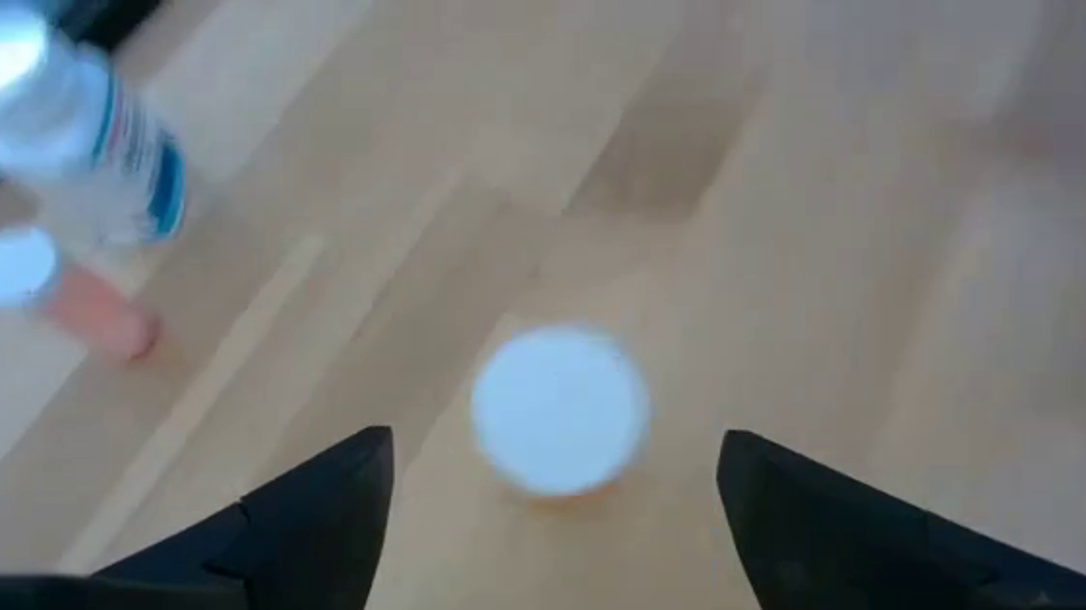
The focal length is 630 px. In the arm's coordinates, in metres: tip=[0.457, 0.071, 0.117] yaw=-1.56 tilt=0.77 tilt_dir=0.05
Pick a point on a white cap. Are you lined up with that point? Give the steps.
White cap: at (556, 409)
Where the gripper would land if it went straight down: (546, 547)
Error right in the picture ≈ 0.002 m
Error up in the picture ≈ 0.027 m
Picture right, in the arm's axes = (cos(yaw), sin(yaw)) = (cos(-1.56), sin(-1.56)) = (0.011, -1.000)
Picture up, in the arm's axes = (-sin(yaw), cos(yaw)) = (1.000, 0.011)
Move = error right · picture right + error up · picture up = 0.002 · (0.011, -1.000) + 0.027 · (1.000, 0.011) = (0.027, -0.002) m
Goal = tip + move = (0.457, 0.071) + (0.027, -0.002) = (0.484, 0.069) m
Length of the move = √(0.027² + (-0.002)²) = 0.027 m
Lined up (within 0.02 m)? 0.027 ≥ 0.02, so no
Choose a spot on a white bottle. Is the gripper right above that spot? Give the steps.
White bottle: at (70, 119)
Where the gripper would land if it went straight down: (546, 547)
Error right in the picture ≈ -0.160 m
Error up in the picture ≈ 0.133 m
Picture right, in the arm's axes = (cos(yaw), sin(yaw)) = (cos(-1.56), sin(-1.56)) = (0.011, -1.000)
Picture up, in the arm's axes = (-sin(yaw), cos(yaw)) = (1.000, 0.011)
Move = error right · picture right + error up · picture up = -0.160 · (0.011, -1.000) + 0.133 · (1.000, 0.011) = (0.131, 0.161) m
Goal = tip + move = (0.457, 0.071) + (0.131, 0.161) = (0.588, 0.232) m
Length of the move = √(0.131² + 0.161²) = 0.208 m
Lined up (within 0.02 m)? 0.208 ≥ 0.02, so no
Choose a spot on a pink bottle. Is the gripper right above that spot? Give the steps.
Pink bottle: at (70, 301)
Where the gripper would land if it went straight down: (546, 547)
Error right in the picture ≈ -0.158 m
Error up in the picture ≈ 0.075 m
Picture right, in the arm's axes = (cos(yaw), sin(yaw)) = (cos(-1.56), sin(-1.56)) = (0.011, -1.000)
Picture up, in the arm's axes = (-sin(yaw), cos(yaw)) = (1.000, 0.011)
Move = error right · picture right + error up · picture up = -0.158 · (0.011, -1.000) + 0.075 · (1.000, 0.011) = (0.073, 0.159) m
Goal = tip + move = (0.457, 0.071) + (0.073, 0.159) = (0.530, 0.230) m
Length of the move = √(0.073² + 0.159²) = 0.175 m
Lined up (within 0.02 m)? 0.175 ≥ 0.02, so no
